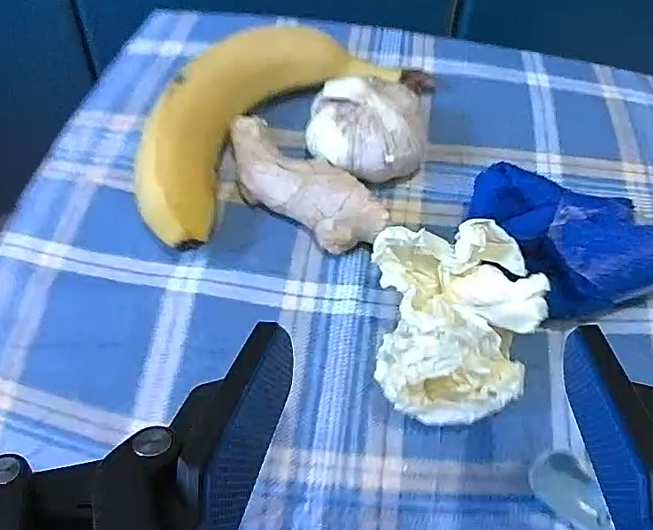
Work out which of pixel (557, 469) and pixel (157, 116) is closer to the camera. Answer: pixel (557, 469)
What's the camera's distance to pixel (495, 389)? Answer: 17.3 centimeters
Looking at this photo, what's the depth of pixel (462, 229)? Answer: 18.0 centimeters
